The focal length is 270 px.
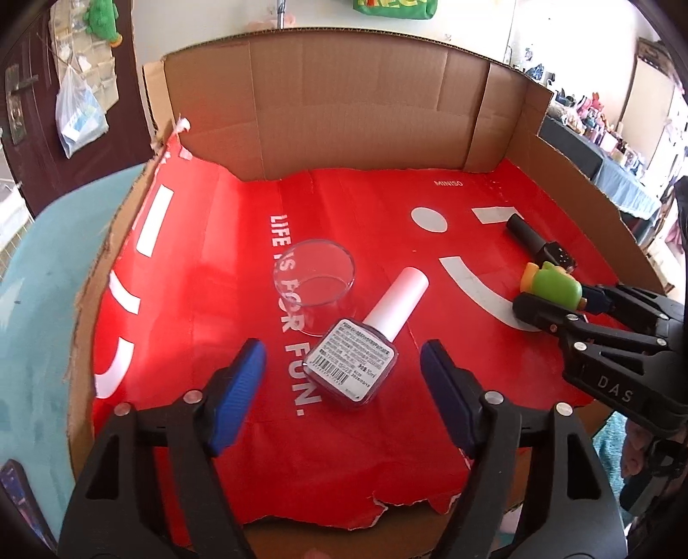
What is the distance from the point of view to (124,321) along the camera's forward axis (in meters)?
0.091

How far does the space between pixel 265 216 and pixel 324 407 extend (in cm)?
14.3

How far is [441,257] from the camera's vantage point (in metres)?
0.178

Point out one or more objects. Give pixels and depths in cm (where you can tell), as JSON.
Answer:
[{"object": "toy", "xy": [552, 285], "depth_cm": 12.6}, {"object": "clear glass cup", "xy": [314, 274]}, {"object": "purple nail-polish bottle", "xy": [349, 365], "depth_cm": 10.7}]

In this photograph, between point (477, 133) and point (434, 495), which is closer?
point (434, 495)

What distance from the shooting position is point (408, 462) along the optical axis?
0.096 m

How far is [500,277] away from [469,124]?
6.49 inches

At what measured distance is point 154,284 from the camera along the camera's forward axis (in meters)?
0.115

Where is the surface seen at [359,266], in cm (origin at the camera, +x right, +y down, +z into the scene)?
(1.1, -0.5, 16.6)

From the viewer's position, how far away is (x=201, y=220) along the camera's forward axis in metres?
0.157

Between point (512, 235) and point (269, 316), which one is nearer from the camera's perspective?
point (269, 316)

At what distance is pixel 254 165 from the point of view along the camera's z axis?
0.211m

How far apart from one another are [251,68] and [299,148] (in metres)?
0.086

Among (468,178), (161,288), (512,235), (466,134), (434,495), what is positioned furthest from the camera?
(468,178)

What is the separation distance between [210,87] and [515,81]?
0.289 meters

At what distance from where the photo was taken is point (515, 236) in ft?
0.664

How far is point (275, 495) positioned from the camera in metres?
0.083

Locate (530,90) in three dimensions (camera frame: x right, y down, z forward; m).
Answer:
(0.207, -0.201, 0.180)
